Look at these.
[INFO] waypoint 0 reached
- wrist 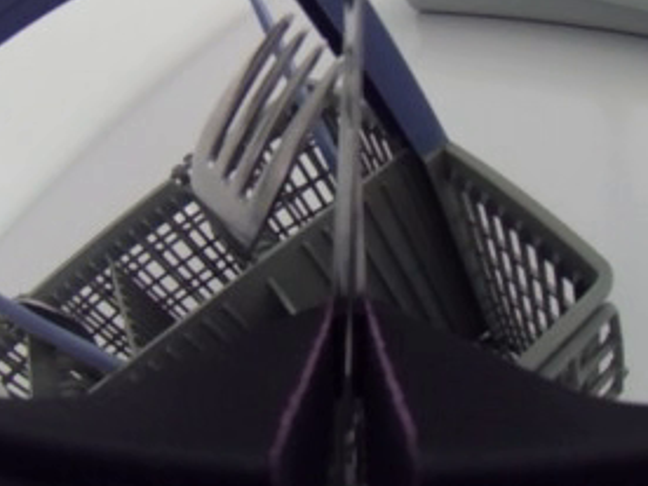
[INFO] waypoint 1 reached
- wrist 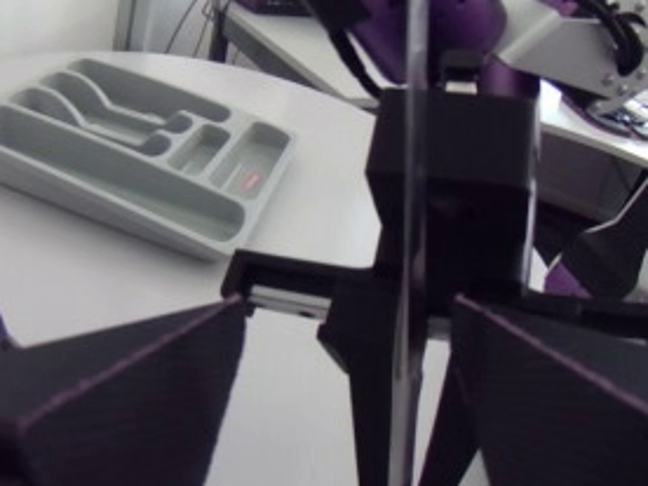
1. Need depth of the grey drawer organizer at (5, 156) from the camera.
The distance from the camera to the grey drawer organizer at (5, 156) comes out to 18.6 in.
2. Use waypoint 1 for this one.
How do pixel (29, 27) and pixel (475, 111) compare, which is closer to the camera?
Between pixel (29, 27) and pixel (475, 111), the one that comes first in depth is pixel (475, 111).
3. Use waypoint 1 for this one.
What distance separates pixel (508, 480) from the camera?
The image puts pixel (508, 480) at a depth of 3.0 in.
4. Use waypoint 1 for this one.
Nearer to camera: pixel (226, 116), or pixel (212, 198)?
Of pixel (226, 116) and pixel (212, 198), the one in front from the camera's view is pixel (212, 198).
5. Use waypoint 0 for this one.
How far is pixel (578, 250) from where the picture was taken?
Pixel (578, 250) has a depth from the camera of 4.5 in.
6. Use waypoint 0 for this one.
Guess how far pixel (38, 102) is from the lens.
Pixel (38, 102) has a depth from the camera of 21.5 in.
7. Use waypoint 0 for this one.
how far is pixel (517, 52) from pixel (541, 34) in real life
Between pixel (541, 34) and pixel (517, 52), the distance is 1.1 in.
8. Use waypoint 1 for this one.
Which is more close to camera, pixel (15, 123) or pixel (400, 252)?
Between pixel (400, 252) and pixel (15, 123), the nearer to the camera turns out to be pixel (400, 252).
